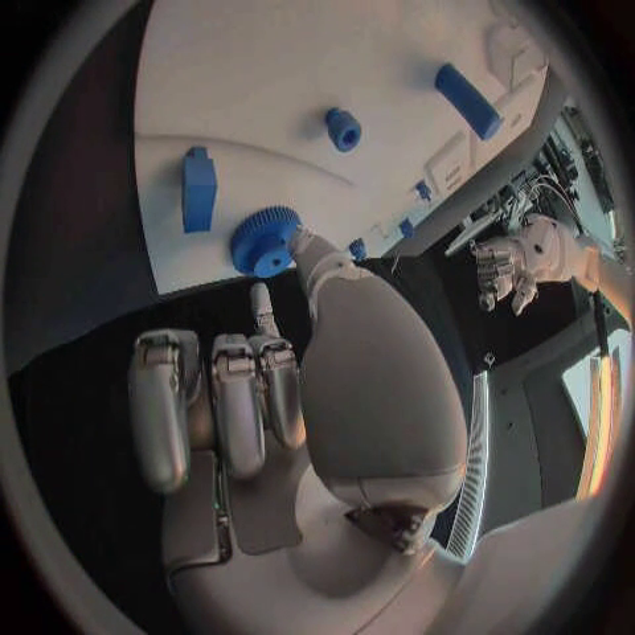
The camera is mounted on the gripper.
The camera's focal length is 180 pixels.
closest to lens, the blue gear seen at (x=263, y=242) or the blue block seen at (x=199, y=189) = The blue block.
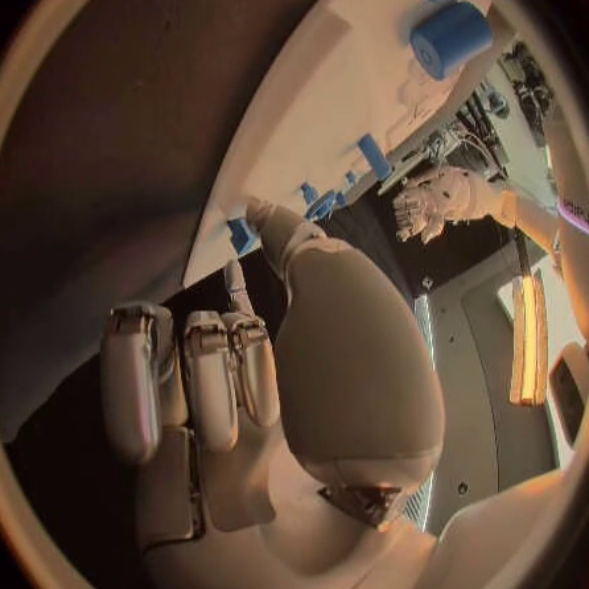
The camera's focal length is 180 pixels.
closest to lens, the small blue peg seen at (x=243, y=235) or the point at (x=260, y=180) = The point at (x=260, y=180).
